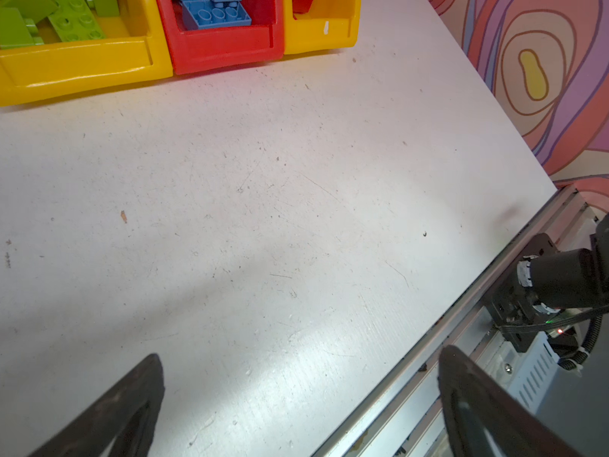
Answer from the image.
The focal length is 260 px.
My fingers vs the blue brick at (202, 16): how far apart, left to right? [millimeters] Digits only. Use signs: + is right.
-84

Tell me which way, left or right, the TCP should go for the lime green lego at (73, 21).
left

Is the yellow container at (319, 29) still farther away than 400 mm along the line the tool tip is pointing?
No

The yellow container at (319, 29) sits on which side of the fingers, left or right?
right

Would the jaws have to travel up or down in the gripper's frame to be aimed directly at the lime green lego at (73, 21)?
up

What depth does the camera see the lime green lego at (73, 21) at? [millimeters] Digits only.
208

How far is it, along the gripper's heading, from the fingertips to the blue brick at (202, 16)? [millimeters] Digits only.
264

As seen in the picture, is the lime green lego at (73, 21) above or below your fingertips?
Above

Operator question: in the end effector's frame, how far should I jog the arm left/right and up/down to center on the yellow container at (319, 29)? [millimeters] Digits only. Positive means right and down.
41, -143

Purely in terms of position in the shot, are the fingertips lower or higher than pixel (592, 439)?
Higher

